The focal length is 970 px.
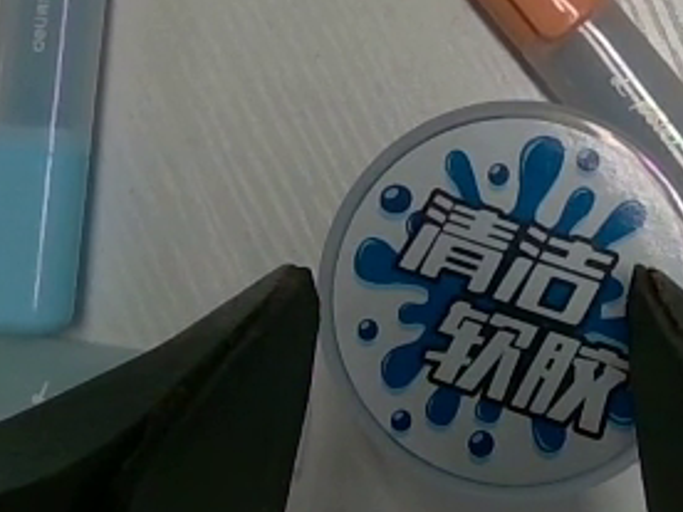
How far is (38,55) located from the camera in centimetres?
22.9

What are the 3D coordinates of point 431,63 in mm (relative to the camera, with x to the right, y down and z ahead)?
(21, -45, 224)

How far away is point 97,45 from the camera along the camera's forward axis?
23.5 centimetres

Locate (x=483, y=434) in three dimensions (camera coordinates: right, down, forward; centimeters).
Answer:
(2.3, 2.8, 15.3)

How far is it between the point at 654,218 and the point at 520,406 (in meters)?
0.036

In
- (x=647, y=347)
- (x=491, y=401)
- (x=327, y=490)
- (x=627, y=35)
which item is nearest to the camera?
(x=647, y=347)

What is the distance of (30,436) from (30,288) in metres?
0.143

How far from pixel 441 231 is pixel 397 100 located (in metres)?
0.079

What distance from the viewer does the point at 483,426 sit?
153mm

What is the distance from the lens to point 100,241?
241 mm

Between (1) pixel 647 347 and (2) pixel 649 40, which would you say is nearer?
(1) pixel 647 347

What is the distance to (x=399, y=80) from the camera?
0.226m

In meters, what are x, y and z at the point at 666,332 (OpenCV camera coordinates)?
(0.039, 0.009, 0.114)

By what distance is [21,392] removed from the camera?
232 mm

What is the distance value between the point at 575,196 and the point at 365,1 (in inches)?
3.85

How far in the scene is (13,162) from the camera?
0.229 metres

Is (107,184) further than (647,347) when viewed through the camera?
Yes

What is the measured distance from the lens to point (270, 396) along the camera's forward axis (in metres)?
0.129

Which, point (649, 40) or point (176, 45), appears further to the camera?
point (176, 45)

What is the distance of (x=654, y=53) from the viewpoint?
20.5 centimetres

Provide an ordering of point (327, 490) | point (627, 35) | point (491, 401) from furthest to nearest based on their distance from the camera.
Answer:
point (327, 490) → point (627, 35) → point (491, 401)

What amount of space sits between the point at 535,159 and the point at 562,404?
3.9 cm
